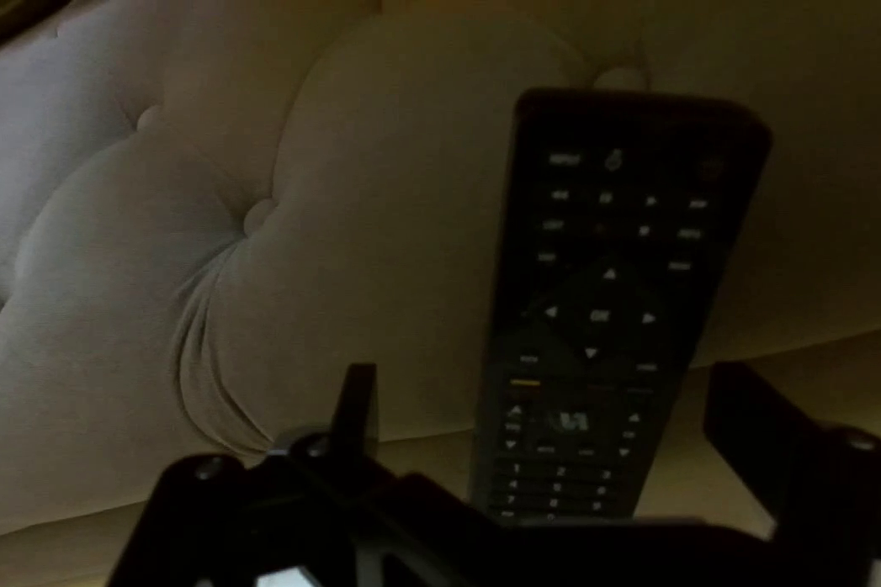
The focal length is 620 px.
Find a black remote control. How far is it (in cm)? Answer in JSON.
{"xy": [637, 165], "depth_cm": 14.1}
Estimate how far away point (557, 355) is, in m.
0.171
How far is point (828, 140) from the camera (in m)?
0.184
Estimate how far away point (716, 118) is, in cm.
13.5
